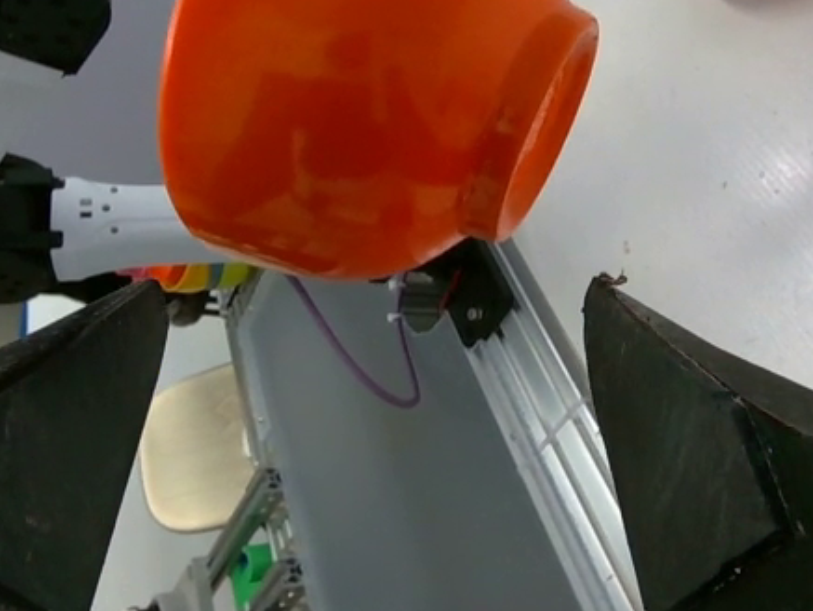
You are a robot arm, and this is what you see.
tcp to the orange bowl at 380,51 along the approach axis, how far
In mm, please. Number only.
20
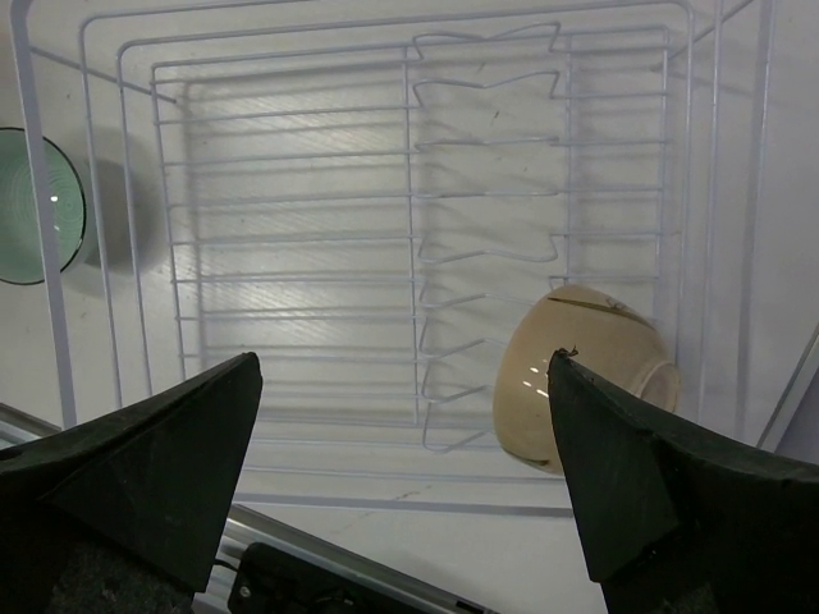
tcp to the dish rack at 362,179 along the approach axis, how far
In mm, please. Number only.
234
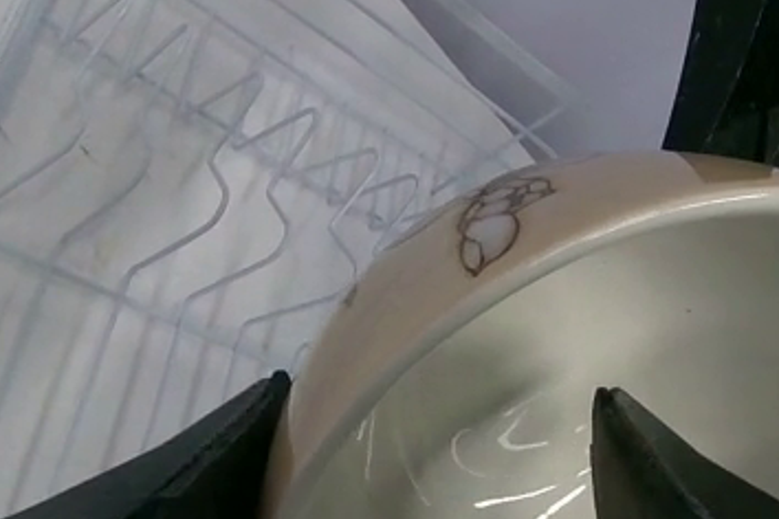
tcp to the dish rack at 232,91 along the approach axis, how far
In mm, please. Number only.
303
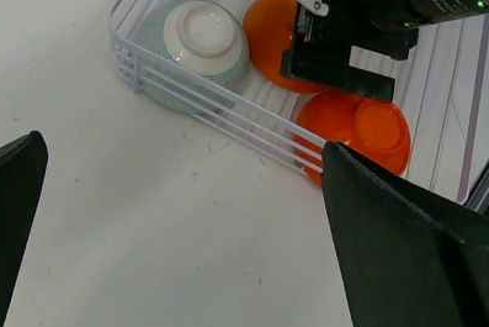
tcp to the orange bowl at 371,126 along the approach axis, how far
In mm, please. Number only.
162
